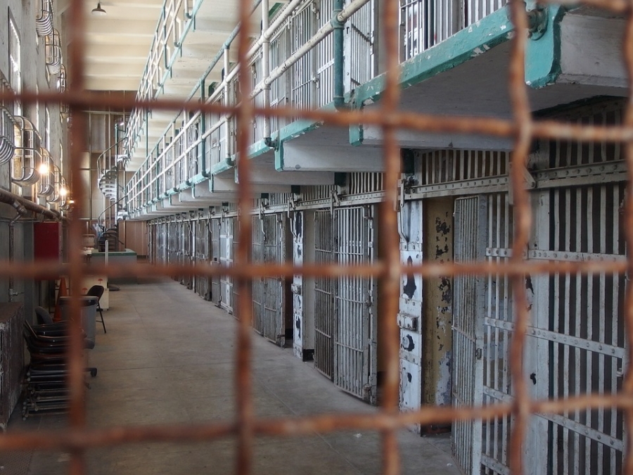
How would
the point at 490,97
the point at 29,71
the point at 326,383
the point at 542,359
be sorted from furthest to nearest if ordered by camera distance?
1. the point at 29,71
2. the point at 326,383
3. the point at 542,359
4. the point at 490,97

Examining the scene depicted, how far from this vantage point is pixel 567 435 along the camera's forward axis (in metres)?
3.38

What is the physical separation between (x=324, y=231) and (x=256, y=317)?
3843mm

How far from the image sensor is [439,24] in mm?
3510

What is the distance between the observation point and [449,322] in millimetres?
5344

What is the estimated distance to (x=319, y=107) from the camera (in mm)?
5078

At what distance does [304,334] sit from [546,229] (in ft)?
17.2

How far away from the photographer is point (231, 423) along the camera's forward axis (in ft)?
3.16

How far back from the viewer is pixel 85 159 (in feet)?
89.6

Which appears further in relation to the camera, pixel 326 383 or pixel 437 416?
pixel 326 383

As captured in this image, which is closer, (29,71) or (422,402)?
(422,402)

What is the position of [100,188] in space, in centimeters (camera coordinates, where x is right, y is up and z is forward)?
(-1029, 232, 2661)

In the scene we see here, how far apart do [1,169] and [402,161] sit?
455cm

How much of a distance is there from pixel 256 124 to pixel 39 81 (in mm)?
5580

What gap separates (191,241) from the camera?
17.4 meters

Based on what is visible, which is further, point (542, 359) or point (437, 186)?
point (437, 186)

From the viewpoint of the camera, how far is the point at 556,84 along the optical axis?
230 cm

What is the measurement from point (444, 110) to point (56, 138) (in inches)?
536

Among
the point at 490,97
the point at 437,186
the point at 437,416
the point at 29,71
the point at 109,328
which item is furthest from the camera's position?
the point at 109,328

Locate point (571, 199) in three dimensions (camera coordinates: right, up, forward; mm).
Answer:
(1564, 233, 3418)

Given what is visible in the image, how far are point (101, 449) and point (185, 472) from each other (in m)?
1.03

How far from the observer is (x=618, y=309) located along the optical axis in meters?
3.05

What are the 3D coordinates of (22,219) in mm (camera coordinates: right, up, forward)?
(-4470, 268, 8484)
